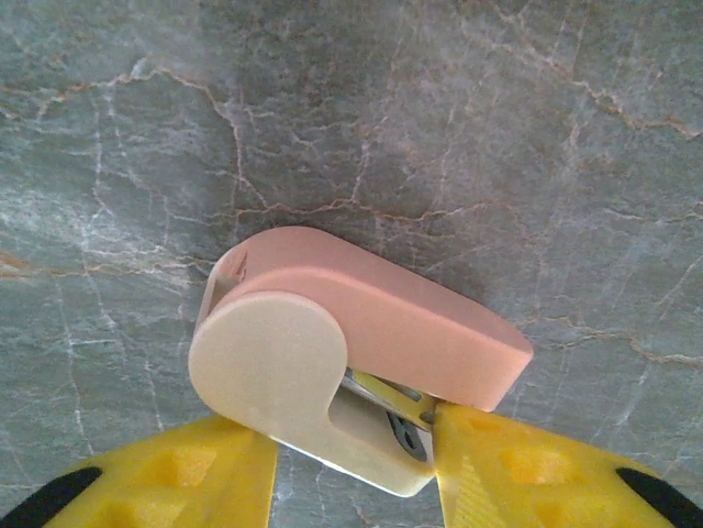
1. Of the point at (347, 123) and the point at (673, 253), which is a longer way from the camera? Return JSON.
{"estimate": "point at (673, 253)"}
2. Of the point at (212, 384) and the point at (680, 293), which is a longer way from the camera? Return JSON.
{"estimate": "point at (680, 293)"}
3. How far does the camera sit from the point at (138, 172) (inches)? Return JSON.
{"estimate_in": 3.2}
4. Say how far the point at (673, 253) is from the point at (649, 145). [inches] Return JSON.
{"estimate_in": 1.2}
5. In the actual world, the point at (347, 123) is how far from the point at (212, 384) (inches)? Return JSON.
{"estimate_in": 2.1}
